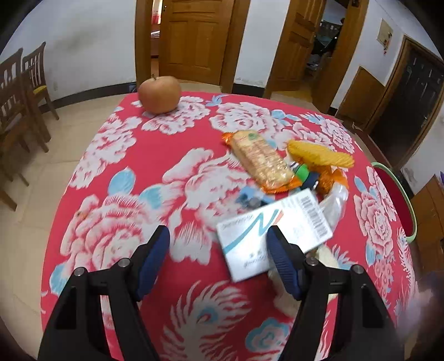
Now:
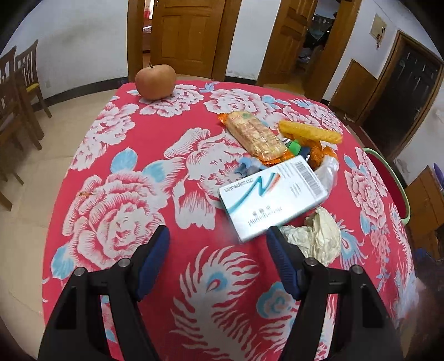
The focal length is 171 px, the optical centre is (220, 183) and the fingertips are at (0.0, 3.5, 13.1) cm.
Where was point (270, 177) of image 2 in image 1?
[273, 215]
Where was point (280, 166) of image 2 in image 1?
[285, 201]
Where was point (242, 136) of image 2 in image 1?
[247, 160]
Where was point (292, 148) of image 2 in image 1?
[299, 174]
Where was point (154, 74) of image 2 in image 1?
[157, 87]
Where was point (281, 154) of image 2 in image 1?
[287, 181]
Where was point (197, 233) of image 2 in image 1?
[191, 267]
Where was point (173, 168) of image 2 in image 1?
[170, 195]
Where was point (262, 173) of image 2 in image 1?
[264, 209]
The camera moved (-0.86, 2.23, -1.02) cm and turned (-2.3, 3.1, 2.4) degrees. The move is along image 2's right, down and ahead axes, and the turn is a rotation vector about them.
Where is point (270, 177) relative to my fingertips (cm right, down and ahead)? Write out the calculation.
Match in image 1: (273, 215)
Lens distortion: small
Corrected for the turn = (273, 215) rotated by (2.3, -3.1, -2.4) degrees = (264, 206)
Disparity in y = 206 - 177 = 29 px
Pixels from centre = 206 - 183 = 23 px
Depth = (focal length × move down - pixels from centre × move ahead) / disparity = (171 × 2.23 - 23 × (-1.02)) / 29 = (381.33 - (-23.46)) / 29 = 404.79 / 29 = 14.0 cm
Right of the camera = (x - centre x) × depth / focal length = (270 - 220) × 14.0 / 171 = 4.1 cm
Down from the camera = (y - centre y) × depth / focal length = (177 - 183) × 14.0 / 171 = -0.5 cm
From the fingertips = (right, down, depth) - fingertips = (4.1, -0.5, 14.0) - (0.0, 3.5, 13.1) = (4.1, -4.0, 0.9) cm
Between the fingers? no
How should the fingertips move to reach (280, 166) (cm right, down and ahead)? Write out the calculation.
Match in image 1: (285, 201)
Lens distortion: too large to triangulate
Depth ≈ 13.9 cm
Right of the camera ≈ 5.2 cm
Down from the camera ≈ -1.5 cm
From the fingertips = (right, down, depth) - fingertips = (5.2, -1.5, 13.9) - (0.0, 3.5, 13.1) = (5.2, -5.0, 0.8) cm
Between the fingers? no
